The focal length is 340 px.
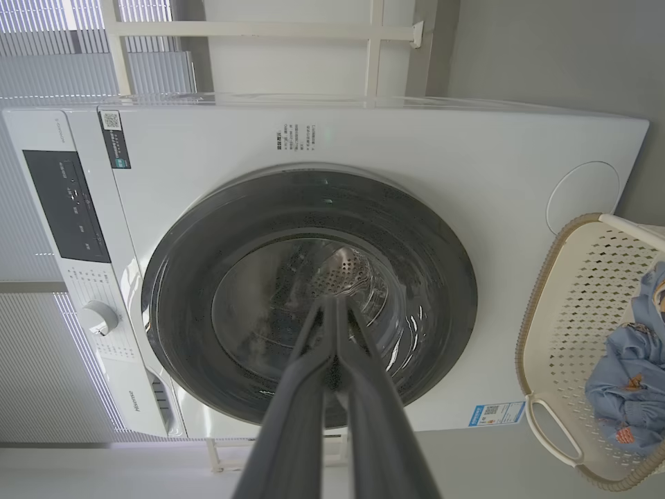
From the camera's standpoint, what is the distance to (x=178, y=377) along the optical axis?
513 mm

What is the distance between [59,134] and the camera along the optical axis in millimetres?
395

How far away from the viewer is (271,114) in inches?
15.11

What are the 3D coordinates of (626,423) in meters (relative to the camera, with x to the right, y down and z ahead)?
(0.330, 0.195, 0.384)

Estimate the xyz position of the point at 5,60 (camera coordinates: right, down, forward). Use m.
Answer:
(-1.045, -0.605, 1.025)

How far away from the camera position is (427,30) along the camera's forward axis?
1.020 meters

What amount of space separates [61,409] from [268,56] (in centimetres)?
210.6

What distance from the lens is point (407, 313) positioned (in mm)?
514

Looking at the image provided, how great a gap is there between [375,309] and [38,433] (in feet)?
7.993

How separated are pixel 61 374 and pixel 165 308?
1.779 meters

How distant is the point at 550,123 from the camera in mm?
413

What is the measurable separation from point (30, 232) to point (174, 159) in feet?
4.371

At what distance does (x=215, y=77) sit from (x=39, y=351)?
156.2 cm

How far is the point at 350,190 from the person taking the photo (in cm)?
38.2

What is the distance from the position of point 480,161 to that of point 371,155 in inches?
5.35

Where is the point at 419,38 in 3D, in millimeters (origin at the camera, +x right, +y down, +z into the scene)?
(265, -647, 1052)

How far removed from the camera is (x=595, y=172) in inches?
17.64

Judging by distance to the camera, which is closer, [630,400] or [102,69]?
[630,400]

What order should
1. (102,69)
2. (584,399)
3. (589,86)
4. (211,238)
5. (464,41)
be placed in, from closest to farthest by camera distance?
1. (211,238)
2. (584,399)
3. (589,86)
4. (464,41)
5. (102,69)

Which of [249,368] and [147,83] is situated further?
[147,83]

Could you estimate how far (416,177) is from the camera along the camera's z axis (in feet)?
1.412

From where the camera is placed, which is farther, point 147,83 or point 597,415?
point 147,83

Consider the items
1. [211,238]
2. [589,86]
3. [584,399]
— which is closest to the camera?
[211,238]
